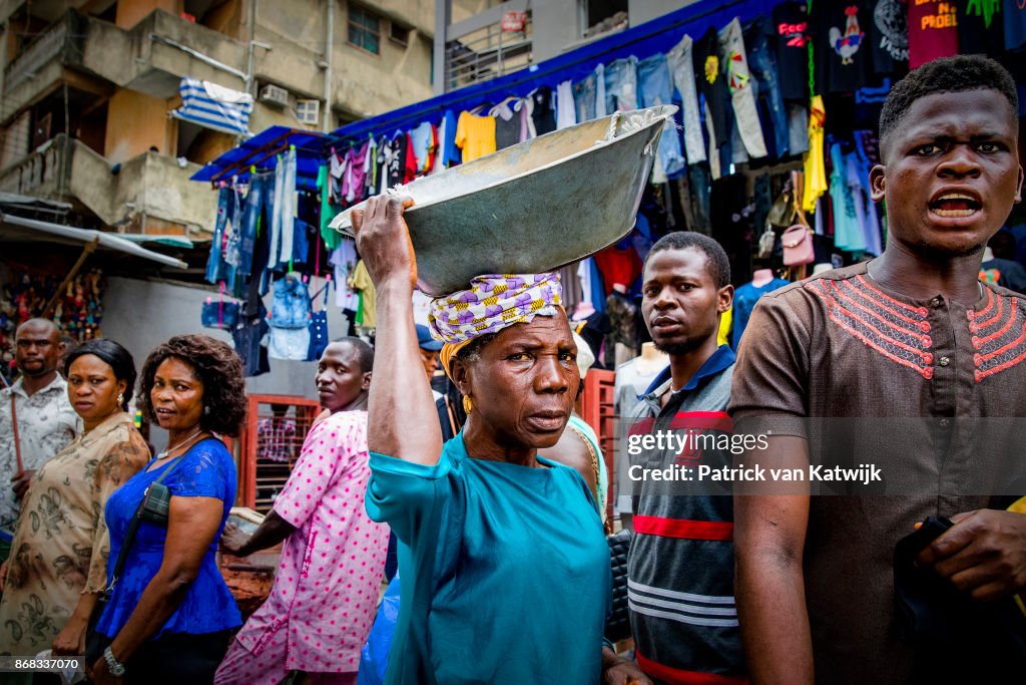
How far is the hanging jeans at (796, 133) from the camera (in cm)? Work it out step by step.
Edges: (797, 103), (798, 155)
Actual size ≈ 37.8 cm
Size in pixels = √((798 − 797)² + (155 − 103)²) = 52 px
Focal length ≈ 660 px
Depth = focal length × actual size / size in pixels = 660 × 37.8 / 52 = 479.8 cm
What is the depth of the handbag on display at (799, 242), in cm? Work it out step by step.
Edges: (798, 223), (798, 265)
Actual size ≈ 31.5 cm
Size in pixels = 265 − 223 = 42 px
Depth = focal length × actual size / size in pixels = 660 × 31.5 / 42 = 495.0 cm
